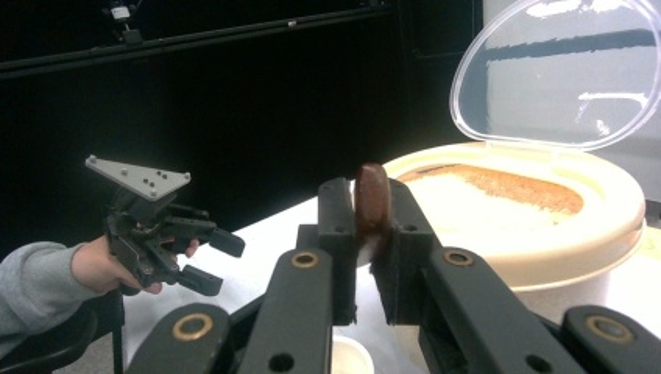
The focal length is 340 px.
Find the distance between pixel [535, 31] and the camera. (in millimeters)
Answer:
284 mm
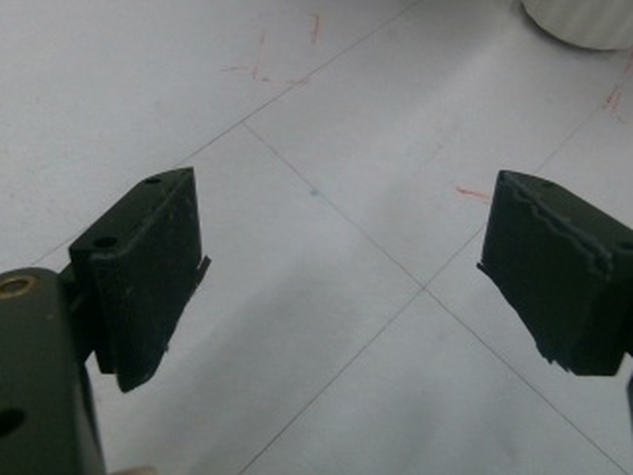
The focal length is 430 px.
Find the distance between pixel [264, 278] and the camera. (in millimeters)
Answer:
139 mm
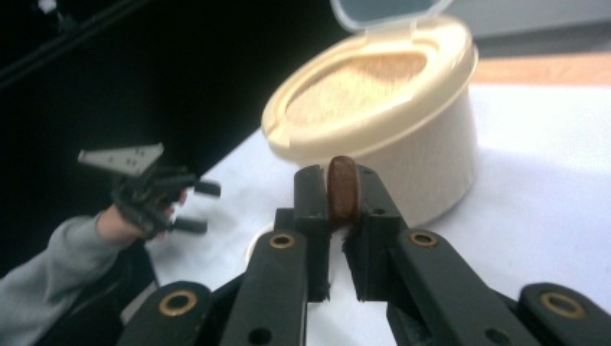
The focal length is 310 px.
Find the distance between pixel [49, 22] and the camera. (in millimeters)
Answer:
939 mm
